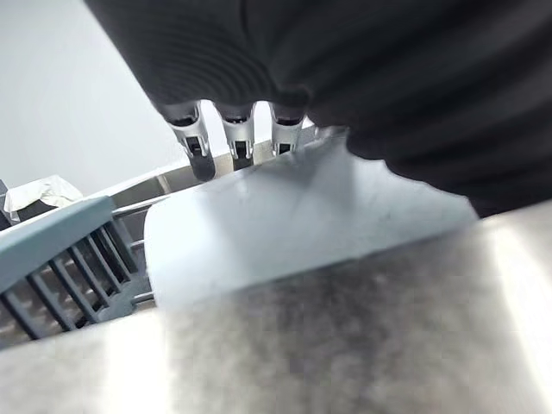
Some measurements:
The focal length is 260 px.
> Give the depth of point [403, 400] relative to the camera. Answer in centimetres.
5.0 centimetres.
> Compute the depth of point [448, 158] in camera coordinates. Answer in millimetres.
64 millimetres.
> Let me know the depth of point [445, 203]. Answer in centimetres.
7.2 centimetres.
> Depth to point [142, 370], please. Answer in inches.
2.1 inches.
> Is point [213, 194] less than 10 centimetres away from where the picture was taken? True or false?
True.
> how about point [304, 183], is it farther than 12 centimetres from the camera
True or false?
False.
